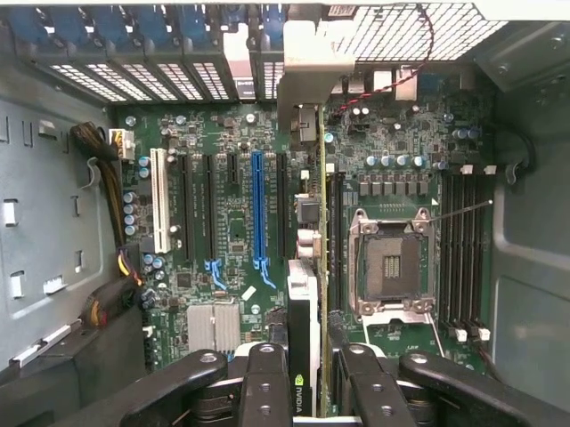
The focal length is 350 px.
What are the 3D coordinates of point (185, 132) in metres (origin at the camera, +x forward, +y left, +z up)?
(0.296, 0.083, 0.072)

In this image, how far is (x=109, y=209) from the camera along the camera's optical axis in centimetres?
28.7

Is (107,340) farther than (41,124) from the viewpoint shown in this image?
Yes

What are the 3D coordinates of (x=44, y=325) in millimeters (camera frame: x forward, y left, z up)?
(202, 140, -63)

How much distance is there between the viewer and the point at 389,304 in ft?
1.011

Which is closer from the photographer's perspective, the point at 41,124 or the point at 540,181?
the point at 41,124

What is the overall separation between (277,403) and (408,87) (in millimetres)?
259

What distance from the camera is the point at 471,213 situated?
1.007 ft

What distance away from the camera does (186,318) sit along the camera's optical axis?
1.011 ft

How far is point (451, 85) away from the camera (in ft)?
0.951

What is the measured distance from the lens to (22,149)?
0.189 m

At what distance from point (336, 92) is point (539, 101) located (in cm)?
14.8

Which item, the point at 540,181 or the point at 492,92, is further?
the point at 492,92

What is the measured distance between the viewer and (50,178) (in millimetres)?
213

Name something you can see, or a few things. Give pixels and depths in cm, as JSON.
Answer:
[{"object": "motherboard", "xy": [231, 240], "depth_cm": 30.4}, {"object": "open CPU socket", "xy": [392, 262], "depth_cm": 31.0}, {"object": "gpu", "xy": [301, 294], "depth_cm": 13.2}]

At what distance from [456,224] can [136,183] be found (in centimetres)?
27.8

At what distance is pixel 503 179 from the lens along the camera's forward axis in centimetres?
29.9

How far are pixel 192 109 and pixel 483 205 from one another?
0.266 m
